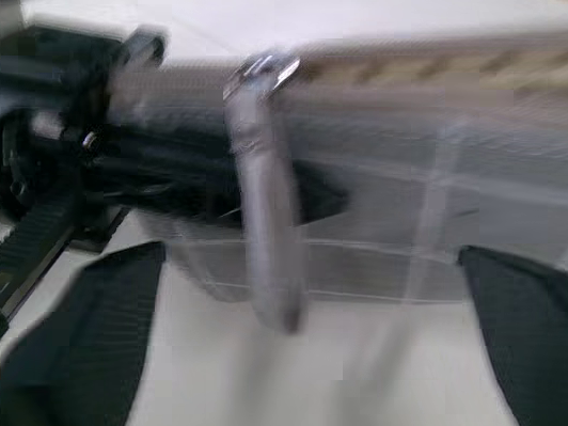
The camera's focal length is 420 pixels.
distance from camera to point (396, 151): 12 cm
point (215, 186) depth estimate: 11 cm
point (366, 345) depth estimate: 18 cm
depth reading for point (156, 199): 12 cm
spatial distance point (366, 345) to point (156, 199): 11 cm
